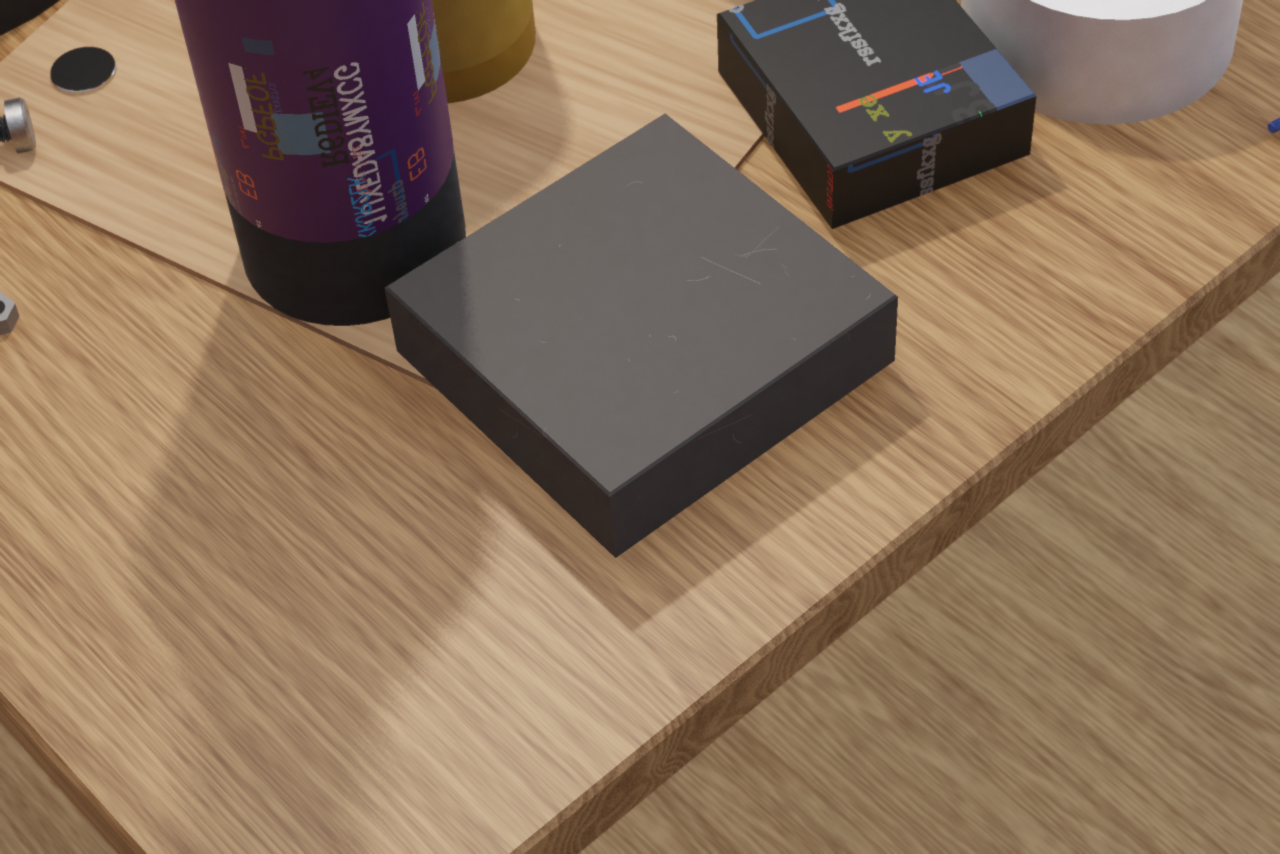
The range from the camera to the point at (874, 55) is 818 mm.
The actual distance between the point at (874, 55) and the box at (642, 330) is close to 147 mm.
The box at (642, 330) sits 741 mm from the camera.
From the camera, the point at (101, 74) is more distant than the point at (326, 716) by 171 mm.
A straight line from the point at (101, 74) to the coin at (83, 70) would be 7 mm long.
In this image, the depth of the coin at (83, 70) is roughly 873 mm.
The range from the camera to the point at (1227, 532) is 1731 mm.
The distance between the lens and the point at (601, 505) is 711 mm.
